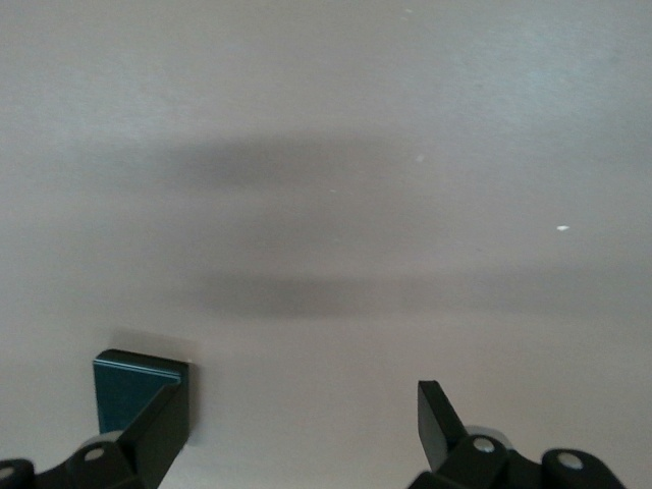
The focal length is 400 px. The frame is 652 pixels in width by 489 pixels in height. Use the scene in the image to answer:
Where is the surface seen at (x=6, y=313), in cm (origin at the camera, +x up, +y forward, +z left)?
(-5.6, 32.4, 26.7)

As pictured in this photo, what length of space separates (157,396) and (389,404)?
20.8cm

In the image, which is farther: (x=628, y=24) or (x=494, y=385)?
(x=494, y=385)

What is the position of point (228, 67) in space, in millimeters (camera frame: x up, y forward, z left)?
(111, 245, 62)

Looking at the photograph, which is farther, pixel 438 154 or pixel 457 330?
pixel 457 330

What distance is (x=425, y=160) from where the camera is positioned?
245mm

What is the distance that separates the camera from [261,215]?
27.0 cm

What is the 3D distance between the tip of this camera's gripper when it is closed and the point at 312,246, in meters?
0.123

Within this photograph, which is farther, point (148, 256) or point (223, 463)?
point (223, 463)

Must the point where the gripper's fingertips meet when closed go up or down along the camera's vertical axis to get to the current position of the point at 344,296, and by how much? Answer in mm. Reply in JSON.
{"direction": "up", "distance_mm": 24}

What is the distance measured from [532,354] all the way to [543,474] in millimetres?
199

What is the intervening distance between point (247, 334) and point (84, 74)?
0.689 ft

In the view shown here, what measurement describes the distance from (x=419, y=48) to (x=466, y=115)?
0.157ft

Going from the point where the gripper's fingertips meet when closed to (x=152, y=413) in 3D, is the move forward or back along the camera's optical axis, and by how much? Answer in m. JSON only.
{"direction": "back", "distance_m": 0.039}

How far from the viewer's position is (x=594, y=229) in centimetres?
24.4

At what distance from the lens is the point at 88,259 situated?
298 millimetres

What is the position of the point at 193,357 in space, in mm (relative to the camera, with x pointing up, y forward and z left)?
(-88, 311, 107)

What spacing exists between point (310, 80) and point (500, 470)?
0.220m

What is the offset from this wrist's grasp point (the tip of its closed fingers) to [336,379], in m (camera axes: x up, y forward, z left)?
(-0.042, 0.136, -0.017)

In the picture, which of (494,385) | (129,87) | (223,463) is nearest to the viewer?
(129,87)

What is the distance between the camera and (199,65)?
0.809 feet

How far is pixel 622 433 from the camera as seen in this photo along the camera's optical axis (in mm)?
282

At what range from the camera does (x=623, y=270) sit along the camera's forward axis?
249mm

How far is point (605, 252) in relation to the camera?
24.7 centimetres

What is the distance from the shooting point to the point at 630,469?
0.950 ft

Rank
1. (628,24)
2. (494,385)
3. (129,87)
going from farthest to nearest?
(494,385)
(129,87)
(628,24)

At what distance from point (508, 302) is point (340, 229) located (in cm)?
12.3
